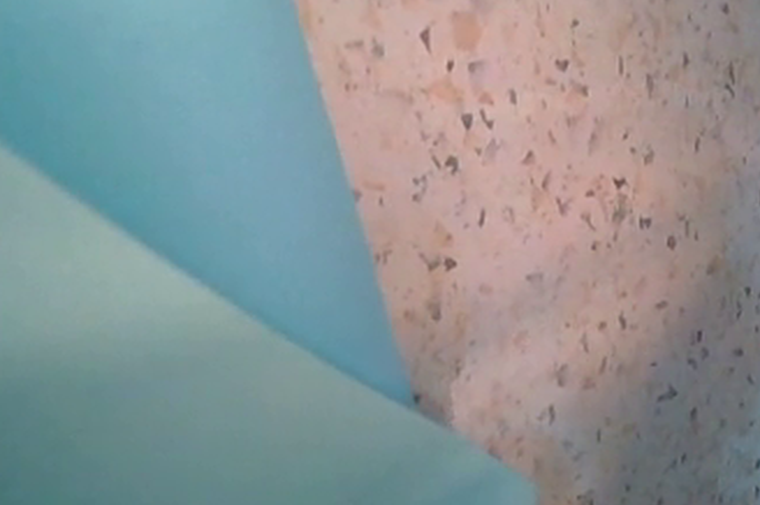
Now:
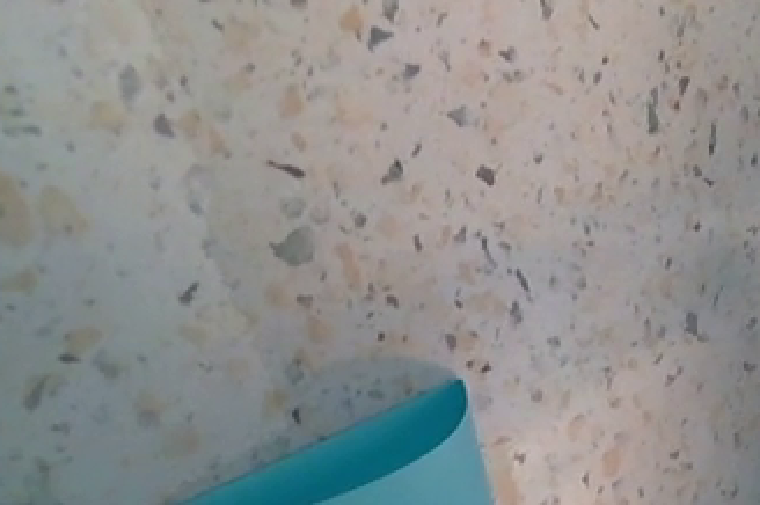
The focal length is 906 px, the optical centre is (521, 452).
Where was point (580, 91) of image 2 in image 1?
out of view
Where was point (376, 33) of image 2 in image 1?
out of view
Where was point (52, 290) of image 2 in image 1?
out of view
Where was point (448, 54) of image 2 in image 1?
out of view
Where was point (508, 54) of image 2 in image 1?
out of view
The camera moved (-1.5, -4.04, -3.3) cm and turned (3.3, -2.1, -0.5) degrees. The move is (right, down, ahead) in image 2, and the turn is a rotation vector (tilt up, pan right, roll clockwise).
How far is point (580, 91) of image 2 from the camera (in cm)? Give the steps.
In image 1: out of view, so can't triangulate
Depth: about 11.4 cm
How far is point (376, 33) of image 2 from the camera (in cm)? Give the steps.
In image 1: out of view, so can't triangulate
Depth: about 9.0 cm
